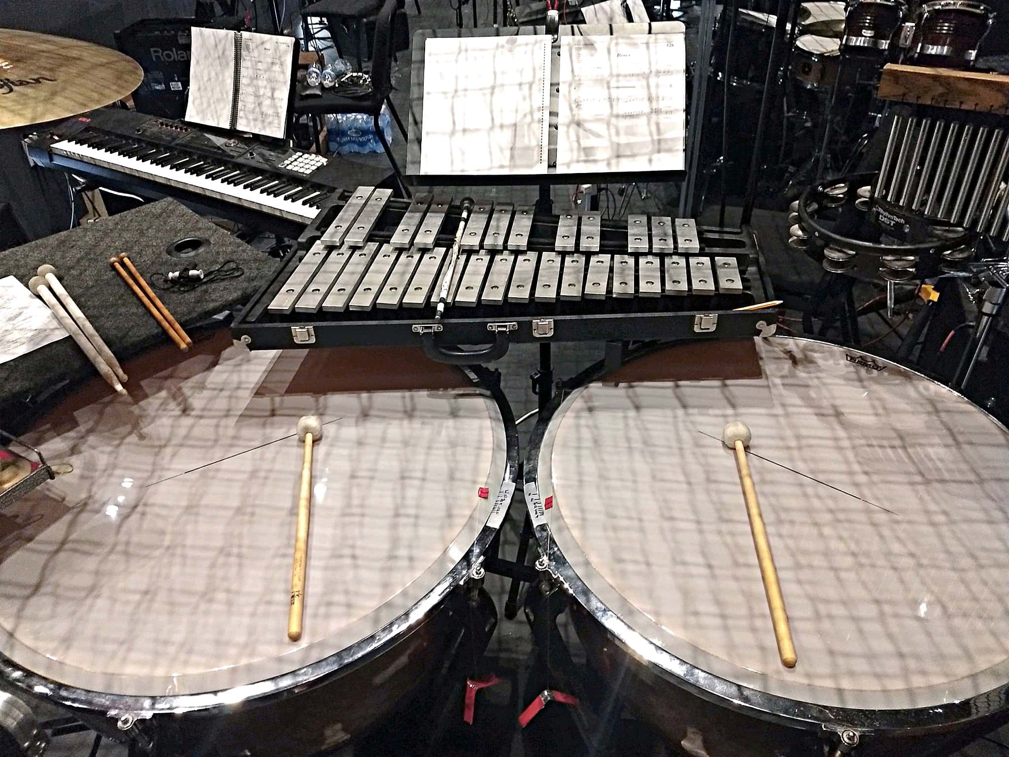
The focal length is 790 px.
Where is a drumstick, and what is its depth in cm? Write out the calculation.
Pixel: (760, 542)
Endpoints: (733, 423), (790, 665)
Span in the image = sqrt((790 - 733)**2 + (665 - 423)**2) = 249 px
True span ~ 30.2 cm
Distance from the camera = focal length * true span / span in the image = 790 * 30.2 / 249 = 95.8 cm
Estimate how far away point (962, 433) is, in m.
1.104
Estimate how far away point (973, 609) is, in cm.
92.4
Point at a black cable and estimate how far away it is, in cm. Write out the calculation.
Pixel: (199, 280)
Endpoints: (154, 285), (244, 269)
Span in the image = sqrt((244 - 154)**2 + (285 - 269)**2) = 91 px
True span ~ 15.3 cm
Distance from the camera = focal length * true span / span in the image = 790 * 15.3 / 91 = 132.8 cm
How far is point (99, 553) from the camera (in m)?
1.003
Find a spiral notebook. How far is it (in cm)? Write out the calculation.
Pixel: (553, 105)
Endpoints: (424, 109), (684, 99)
Span in the image = sqrt((684 - 424)**2 + (109 - 99)**2) = 260 px
True span ~ 44.9 cm
Distance from the camera = focal length * true span / span in the image = 790 * 44.9 / 260 = 136.4 cm
